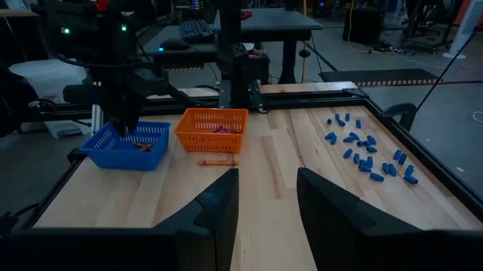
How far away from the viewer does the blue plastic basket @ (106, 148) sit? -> 53.9 cm
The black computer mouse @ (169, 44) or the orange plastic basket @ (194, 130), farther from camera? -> the black computer mouse
